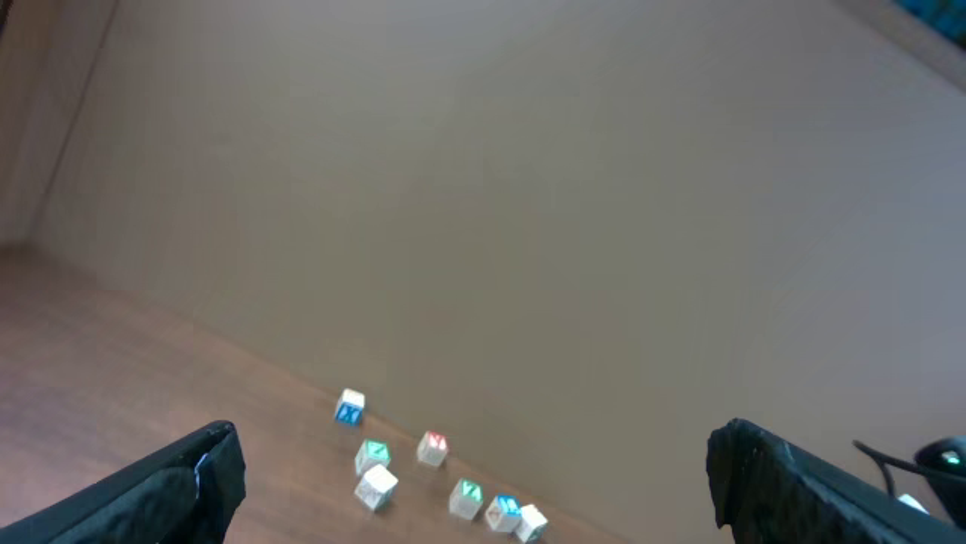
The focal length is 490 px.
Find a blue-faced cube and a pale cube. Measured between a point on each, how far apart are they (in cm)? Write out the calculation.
Blue-faced cube: pixel (350, 405), depth ≈ 64.1 cm
Pale cube: pixel (378, 484), depth ≈ 52.8 cm
Difference across the image ≈ 8.1 cm
Depth difference = 64.1 - 52.8 = 11.3 cm
Total distance = √(difference across the image² + depth difference²) = √(8.1² + 11.3²) = 13.9 cm
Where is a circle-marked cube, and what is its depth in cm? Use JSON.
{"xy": [468, 491], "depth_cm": 59.4}
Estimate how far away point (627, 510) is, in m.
0.726
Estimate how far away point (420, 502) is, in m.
0.581
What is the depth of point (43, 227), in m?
0.648
